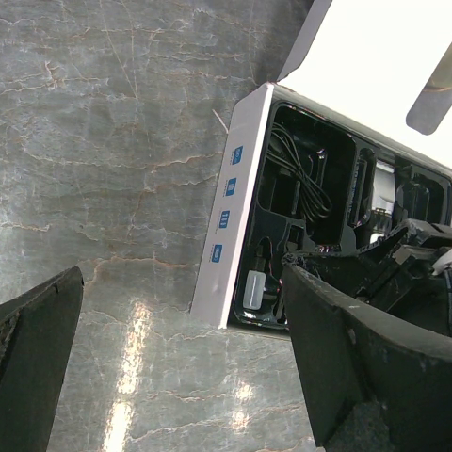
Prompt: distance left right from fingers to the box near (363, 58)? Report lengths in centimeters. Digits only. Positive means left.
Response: -15.1

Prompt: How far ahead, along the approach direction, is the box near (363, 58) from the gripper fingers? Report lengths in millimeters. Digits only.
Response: 221

